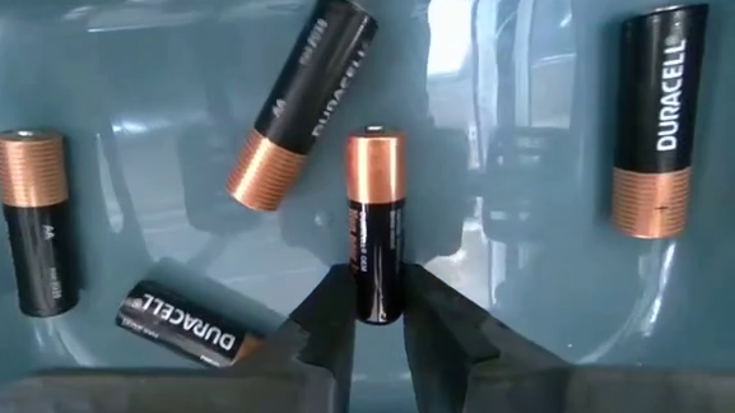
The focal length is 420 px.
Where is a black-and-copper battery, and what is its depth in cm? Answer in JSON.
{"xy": [329, 52], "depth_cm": 8.6}
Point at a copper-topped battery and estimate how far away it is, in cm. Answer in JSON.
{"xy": [28, 152], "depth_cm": 9.7}
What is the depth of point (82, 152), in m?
0.107
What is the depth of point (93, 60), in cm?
9.8
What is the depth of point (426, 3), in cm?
9.0
